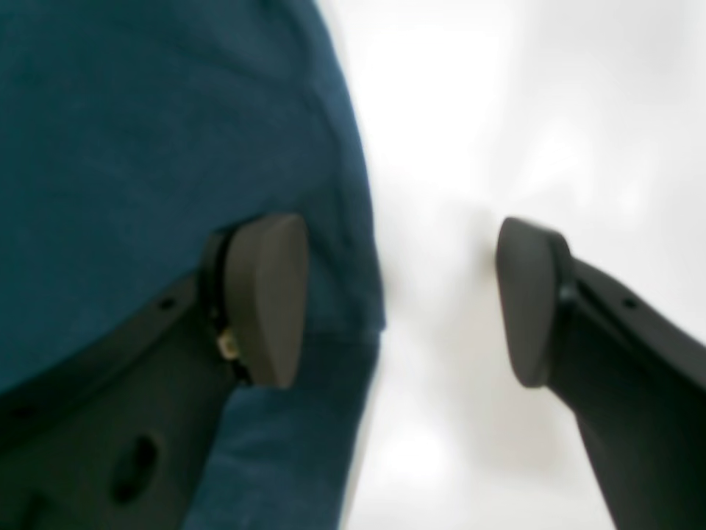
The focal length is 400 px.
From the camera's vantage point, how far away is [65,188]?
15.7 cm

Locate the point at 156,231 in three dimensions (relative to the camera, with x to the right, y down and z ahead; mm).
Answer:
(-63, -11, 139)

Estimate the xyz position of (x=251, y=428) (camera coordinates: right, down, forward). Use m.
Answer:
(-0.035, 0.057, 0.145)

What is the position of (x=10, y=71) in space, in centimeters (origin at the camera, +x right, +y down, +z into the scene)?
(-12.3, -7.0, 15.9)

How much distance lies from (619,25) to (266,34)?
12.0cm

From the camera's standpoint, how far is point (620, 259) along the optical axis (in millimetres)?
125

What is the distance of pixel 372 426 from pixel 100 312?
3.89 inches

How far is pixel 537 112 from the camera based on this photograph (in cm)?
13.0

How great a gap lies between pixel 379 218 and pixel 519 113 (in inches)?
2.36

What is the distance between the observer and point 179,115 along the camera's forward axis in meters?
0.152

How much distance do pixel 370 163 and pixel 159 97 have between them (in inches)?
3.15

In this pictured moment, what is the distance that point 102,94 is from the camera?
6.14 inches

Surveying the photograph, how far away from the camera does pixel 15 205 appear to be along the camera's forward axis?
0.161 meters

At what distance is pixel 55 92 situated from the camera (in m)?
0.158

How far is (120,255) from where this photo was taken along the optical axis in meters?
0.140

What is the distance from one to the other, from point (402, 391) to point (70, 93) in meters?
0.161

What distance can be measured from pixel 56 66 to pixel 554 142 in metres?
0.180

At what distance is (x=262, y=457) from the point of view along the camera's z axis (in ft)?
0.484
